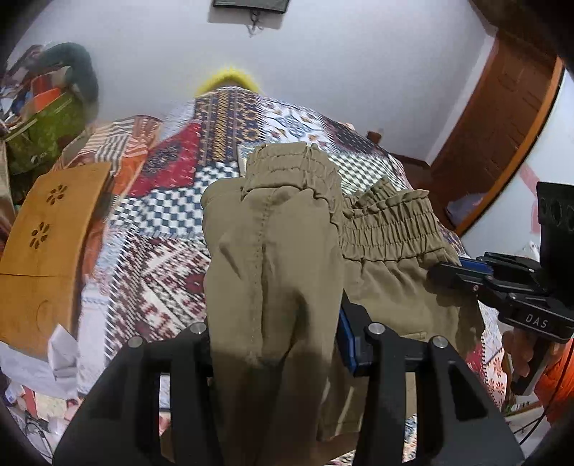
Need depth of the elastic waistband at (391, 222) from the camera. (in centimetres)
That's 15.6 cm.

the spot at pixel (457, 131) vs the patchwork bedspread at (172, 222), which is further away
It's the spot at pixel (457, 131).

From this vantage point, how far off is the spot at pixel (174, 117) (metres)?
Looks like 0.515 m.

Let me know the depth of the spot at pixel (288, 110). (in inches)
Somewhere near 23.5 in.

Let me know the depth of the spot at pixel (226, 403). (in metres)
It's 0.063 m away.

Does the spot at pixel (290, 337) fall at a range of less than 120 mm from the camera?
Yes

